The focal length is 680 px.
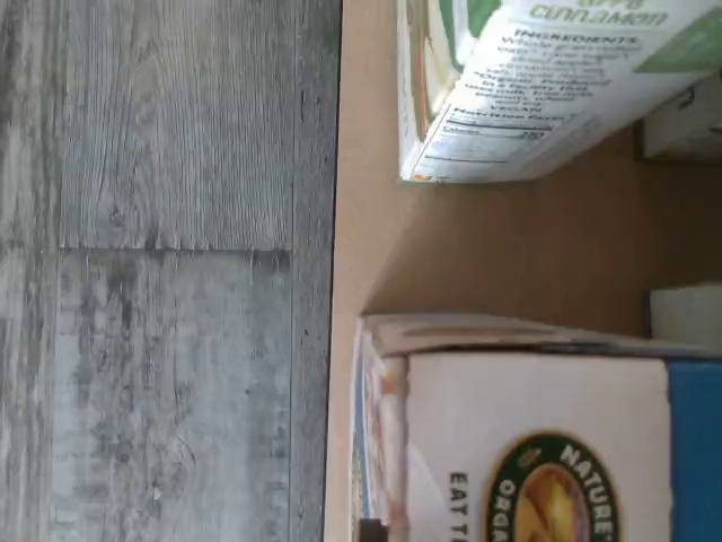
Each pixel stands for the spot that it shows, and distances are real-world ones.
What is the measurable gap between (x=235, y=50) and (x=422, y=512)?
13.67 inches

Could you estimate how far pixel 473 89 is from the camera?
0.573 feet

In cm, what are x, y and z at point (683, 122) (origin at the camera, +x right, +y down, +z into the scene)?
(12.7, -6.5, 27.9)

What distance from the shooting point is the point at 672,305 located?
29.2 cm

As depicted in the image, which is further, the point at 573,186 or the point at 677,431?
the point at 573,186

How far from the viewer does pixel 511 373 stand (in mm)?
109

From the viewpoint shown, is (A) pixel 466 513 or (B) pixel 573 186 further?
(B) pixel 573 186

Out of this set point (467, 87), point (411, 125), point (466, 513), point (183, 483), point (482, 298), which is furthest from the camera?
point (183, 483)

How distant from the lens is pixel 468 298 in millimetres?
314

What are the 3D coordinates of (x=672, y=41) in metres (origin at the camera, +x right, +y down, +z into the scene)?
(0.062, -0.050, 0.141)

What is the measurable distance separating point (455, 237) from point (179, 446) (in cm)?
19.9

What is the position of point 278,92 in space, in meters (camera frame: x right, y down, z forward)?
(-0.054, -0.111, 0.396)

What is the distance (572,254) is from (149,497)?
10.43 inches

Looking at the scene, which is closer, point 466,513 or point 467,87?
point 466,513

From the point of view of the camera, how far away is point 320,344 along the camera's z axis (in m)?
0.390

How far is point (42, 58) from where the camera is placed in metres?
0.396

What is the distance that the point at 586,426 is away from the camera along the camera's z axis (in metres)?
0.109

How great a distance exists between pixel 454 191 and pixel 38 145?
24.5 cm

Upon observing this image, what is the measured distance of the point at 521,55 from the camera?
5.85 inches

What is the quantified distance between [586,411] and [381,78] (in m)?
0.237

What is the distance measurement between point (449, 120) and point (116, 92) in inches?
10.34

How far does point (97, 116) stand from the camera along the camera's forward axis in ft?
1.294

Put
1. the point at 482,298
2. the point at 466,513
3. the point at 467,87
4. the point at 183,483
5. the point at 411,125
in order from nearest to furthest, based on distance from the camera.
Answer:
the point at 466,513
the point at 467,87
the point at 411,125
the point at 482,298
the point at 183,483
